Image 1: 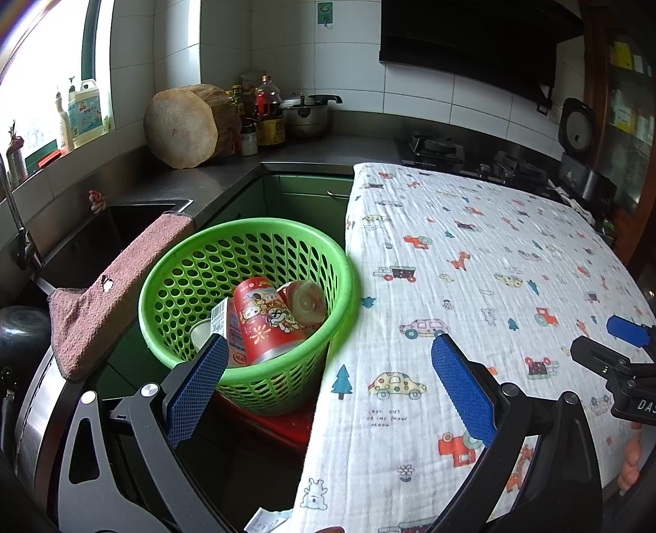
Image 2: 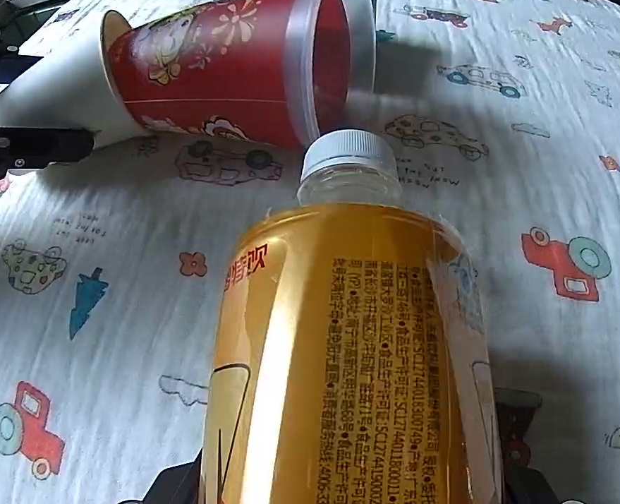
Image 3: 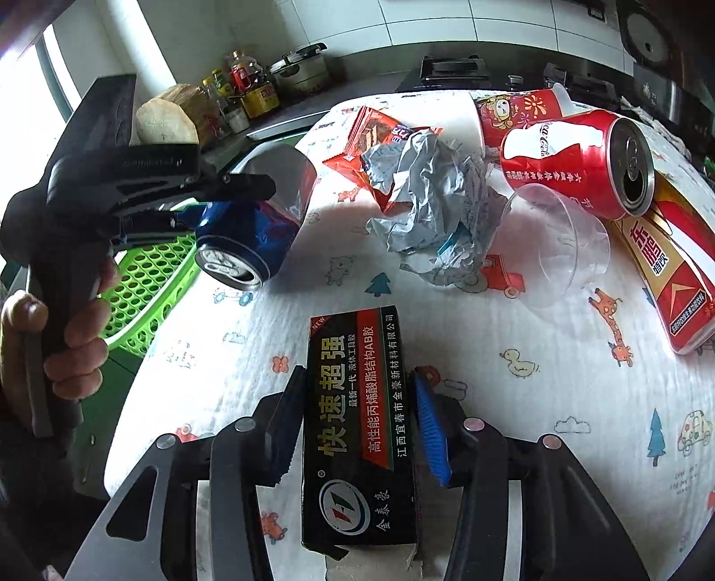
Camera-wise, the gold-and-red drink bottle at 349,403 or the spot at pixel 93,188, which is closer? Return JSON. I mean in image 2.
{"result": "gold-and-red drink bottle at 349,403"}
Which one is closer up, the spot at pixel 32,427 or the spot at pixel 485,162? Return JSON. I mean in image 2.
{"result": "spot at pixel 32,427"}
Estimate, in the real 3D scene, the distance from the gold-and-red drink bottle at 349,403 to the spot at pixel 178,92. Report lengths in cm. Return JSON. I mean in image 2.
{"result_cm": 14.6}
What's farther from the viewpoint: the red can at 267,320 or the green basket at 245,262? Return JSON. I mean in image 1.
{"result": "green basket"}
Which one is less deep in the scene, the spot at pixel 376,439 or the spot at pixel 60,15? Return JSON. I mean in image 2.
{"result": "spot at pixel 376,439"}
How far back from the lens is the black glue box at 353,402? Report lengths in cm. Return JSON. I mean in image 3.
{"result_cm": 10.4}
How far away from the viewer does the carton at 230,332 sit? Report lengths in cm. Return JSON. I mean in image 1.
{"result_cm": 28.5}
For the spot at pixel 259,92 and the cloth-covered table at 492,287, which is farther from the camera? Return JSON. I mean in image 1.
{"result": "spot at pixel 259,92"}
